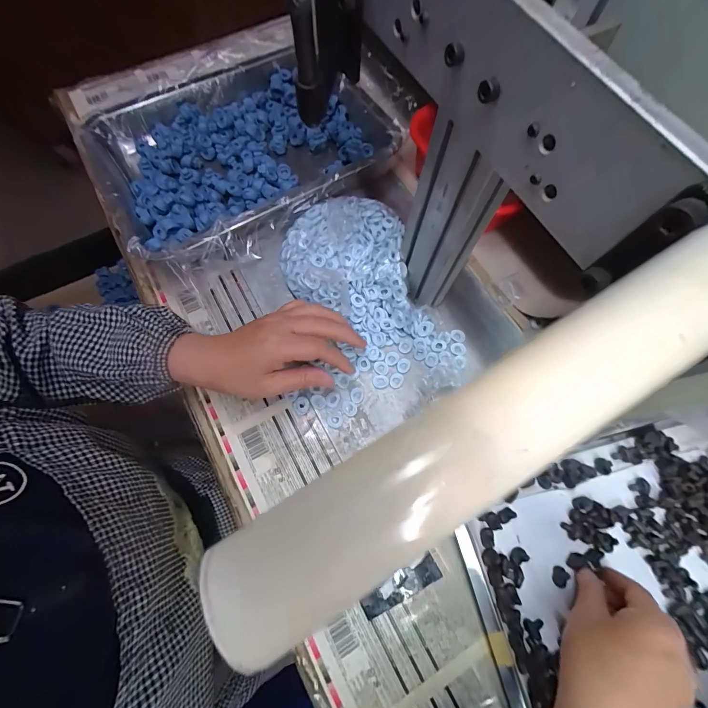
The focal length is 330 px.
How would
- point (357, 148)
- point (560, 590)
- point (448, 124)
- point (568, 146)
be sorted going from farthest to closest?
point (357, 148)
point (560, 590)
point (448, 124)
point (568, 146)

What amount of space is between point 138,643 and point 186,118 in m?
0.578

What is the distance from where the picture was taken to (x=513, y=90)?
5.97 inches

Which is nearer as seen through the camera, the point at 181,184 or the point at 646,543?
the point at 646,543

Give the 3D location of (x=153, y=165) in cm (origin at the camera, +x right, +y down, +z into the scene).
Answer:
(-27.2, -25.6, 44.0)

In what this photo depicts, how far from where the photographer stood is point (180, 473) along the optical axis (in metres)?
0.400

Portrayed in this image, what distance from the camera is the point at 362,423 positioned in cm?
34.7

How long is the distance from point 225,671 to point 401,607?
259mm

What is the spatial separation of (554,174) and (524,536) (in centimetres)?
32.4

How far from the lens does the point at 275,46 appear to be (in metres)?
0.473

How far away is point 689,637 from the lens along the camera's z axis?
299 mm

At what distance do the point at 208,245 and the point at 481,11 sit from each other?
0.963 feet

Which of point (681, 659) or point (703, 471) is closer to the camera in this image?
point (681, 659)

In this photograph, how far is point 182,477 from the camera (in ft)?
1.300

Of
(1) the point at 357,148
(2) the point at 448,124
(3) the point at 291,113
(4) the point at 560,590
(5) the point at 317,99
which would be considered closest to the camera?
(2) the point at 448,124

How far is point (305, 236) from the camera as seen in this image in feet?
1.221

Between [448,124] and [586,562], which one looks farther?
[586,562]

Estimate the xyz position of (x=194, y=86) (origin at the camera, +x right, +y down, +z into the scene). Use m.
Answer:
(-0.221, -0.371, 0.450)

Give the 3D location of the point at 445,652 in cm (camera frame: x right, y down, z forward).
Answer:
(8.2, 27.0, 29.9)

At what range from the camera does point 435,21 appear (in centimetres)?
17.3

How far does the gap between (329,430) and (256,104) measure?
488mm

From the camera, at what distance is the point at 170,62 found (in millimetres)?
532

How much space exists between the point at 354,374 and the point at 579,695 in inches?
11.42
